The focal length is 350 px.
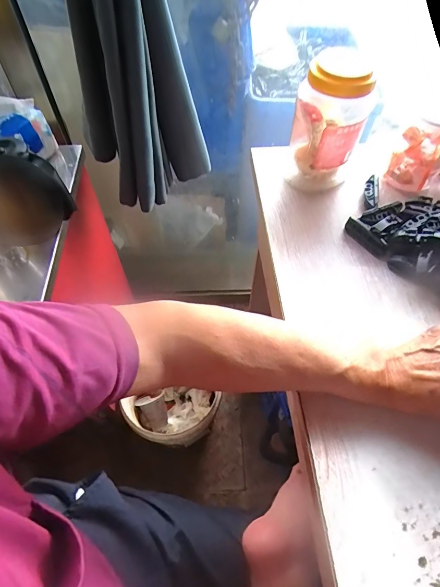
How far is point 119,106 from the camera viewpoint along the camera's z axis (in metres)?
0.494

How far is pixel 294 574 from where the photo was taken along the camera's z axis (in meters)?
0.432

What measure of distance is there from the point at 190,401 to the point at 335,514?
789mm

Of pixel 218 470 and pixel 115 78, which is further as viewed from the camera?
pixel 218 470

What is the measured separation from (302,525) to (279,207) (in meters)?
0.443

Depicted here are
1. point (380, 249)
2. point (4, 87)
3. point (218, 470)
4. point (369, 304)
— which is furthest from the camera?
point (218, 470)

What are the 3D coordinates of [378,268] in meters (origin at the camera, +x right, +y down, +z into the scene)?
(0.213, -0.034, 0.471)

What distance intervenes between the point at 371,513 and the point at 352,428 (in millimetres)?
74

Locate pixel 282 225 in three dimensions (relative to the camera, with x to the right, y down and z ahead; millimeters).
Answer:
(91, -99, 508)

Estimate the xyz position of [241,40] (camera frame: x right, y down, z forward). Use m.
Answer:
(0.048, -0.575, 0.795)

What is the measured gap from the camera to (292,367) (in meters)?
0.337

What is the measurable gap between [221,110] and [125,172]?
14.22 inches

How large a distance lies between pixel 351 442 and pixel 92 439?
1084 millimetres

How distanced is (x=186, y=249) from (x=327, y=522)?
116.0cm

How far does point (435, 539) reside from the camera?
12.04 inches

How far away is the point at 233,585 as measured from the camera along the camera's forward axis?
0.453m

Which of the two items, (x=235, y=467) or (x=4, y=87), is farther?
(x=235, y=467)

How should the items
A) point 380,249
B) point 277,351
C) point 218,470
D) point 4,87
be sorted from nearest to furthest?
point 277,351, point 380,249, point 4,87, point 218,470

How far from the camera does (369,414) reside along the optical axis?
1.202ft

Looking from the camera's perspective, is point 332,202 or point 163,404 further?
point 163,404

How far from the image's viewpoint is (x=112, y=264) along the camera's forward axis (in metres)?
1.208

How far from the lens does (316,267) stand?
18.49 inches

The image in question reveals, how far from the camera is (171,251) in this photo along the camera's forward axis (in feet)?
4.536
